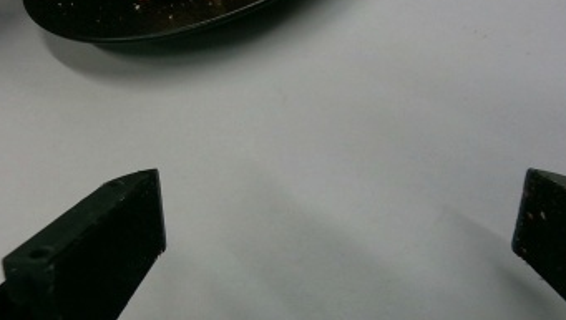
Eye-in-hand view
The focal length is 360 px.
nearer of the plate at (x=203, y=19) and point (x=445, y=232)	Point (x=445, y=232).
measured depth of point (x=419, y=145)	5.0 inches.
true distance the plate at (x=203, y=19) to point (x=487, y=62)	4.8 inches.
farther from viewpoint point (x=93, y=12) vs point (x=397, y=173)	Point (x=93, y=12).
distance camera to point (x=507, y=103)	5.1 inches.
